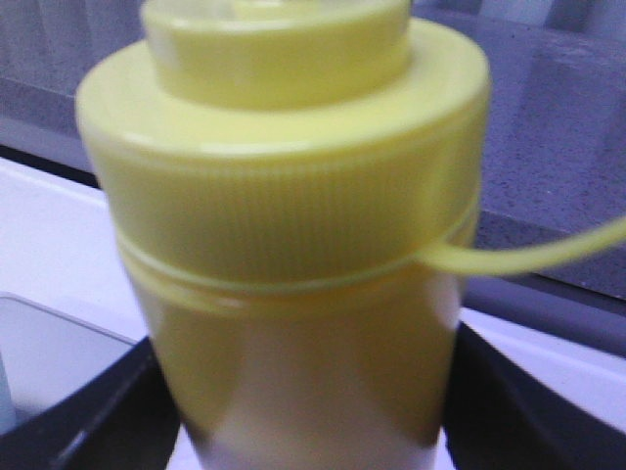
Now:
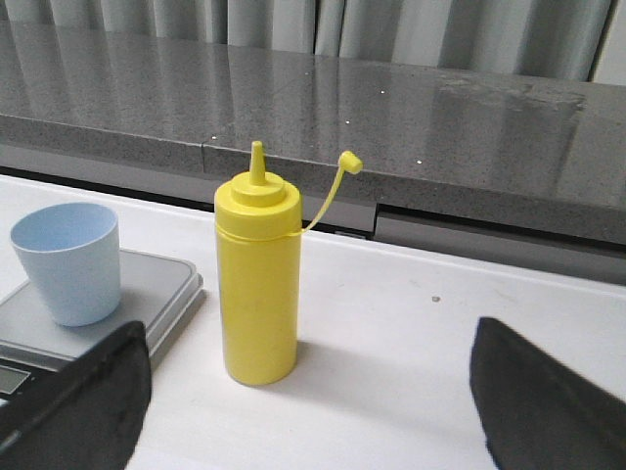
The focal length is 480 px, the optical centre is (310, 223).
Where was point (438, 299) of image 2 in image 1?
hidden
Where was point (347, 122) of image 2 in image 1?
hidden
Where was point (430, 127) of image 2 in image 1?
[554, 124]
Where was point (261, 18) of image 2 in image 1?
out of view
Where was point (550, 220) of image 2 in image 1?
out of view
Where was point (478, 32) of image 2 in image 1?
out of view
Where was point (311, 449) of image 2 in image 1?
out of view
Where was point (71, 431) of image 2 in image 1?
on the gripper
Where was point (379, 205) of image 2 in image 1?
hidden
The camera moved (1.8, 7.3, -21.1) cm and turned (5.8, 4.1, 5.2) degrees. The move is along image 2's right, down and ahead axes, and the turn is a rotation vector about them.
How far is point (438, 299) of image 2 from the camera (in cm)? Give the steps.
In image 1: hidden, so can't triangulate
Depth by eye: about 51.0 cm
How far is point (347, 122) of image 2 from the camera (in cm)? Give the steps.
In image 1: hidden, so can't triangulate
Depth by eye: about 70.7 cm
